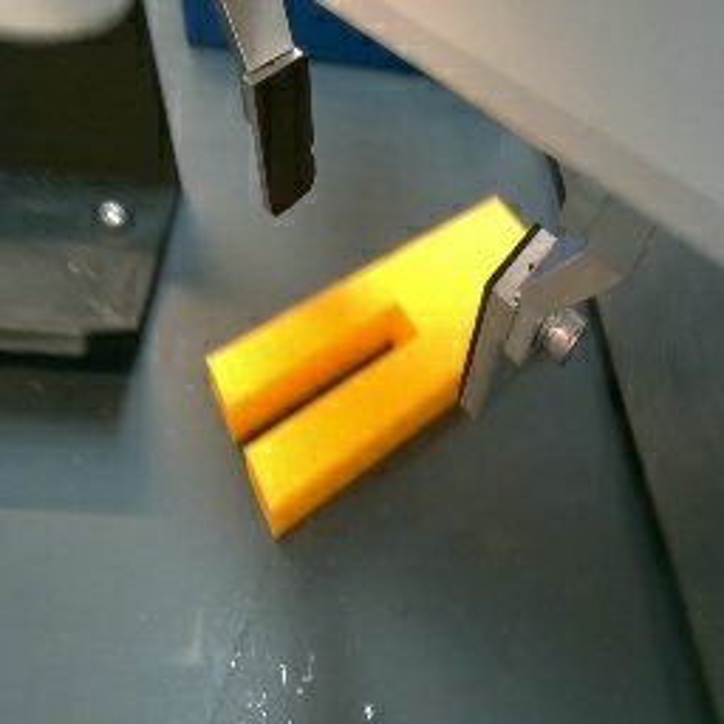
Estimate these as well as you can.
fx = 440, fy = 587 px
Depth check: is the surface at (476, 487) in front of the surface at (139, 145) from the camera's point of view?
yes
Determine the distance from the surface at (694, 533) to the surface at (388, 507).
106 mm
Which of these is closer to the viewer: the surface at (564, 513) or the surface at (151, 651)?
the surface at (151, 651)
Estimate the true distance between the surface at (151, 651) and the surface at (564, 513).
149 mm
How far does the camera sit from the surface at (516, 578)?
155 mm
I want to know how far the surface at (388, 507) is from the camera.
163 mm
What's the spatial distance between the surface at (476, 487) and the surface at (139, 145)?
190 mm
